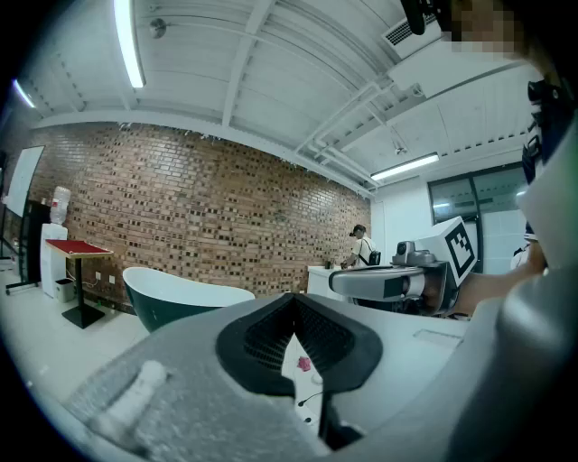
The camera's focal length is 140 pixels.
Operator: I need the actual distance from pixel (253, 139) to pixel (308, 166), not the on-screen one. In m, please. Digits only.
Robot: 1.00
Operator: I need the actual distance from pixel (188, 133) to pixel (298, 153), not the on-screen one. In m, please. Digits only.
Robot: 1.66
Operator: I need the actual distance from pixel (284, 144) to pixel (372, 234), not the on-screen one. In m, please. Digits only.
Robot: 2.75
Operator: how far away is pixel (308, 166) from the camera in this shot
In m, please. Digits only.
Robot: 2.23
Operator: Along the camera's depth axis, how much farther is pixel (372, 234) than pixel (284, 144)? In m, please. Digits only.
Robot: 0.95
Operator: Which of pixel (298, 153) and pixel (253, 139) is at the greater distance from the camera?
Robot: pixel (298, 153)
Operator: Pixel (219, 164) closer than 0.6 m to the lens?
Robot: No
